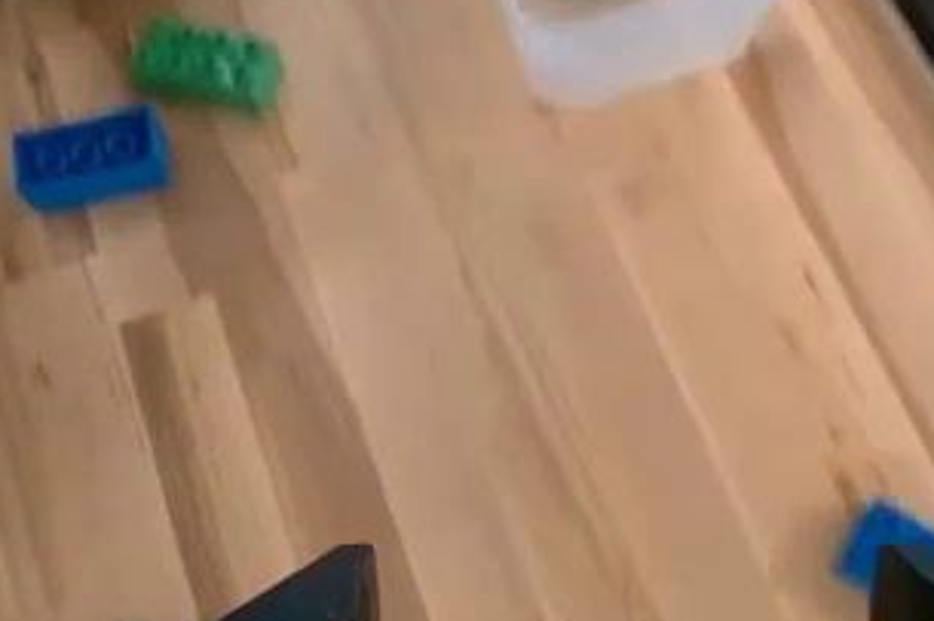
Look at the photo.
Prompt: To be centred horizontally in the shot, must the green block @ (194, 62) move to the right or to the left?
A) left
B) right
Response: B) right

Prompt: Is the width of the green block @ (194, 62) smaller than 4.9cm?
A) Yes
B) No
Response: A) Yes

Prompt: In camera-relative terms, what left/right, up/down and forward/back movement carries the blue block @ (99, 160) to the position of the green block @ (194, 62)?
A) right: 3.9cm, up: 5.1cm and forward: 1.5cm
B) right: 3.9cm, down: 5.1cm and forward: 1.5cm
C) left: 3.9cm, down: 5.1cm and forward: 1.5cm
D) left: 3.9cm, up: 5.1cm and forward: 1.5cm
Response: A) right: 3.9cm, up: 5.1cm and forward: 1.5cm

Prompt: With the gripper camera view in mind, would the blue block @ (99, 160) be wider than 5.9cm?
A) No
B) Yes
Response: A) No

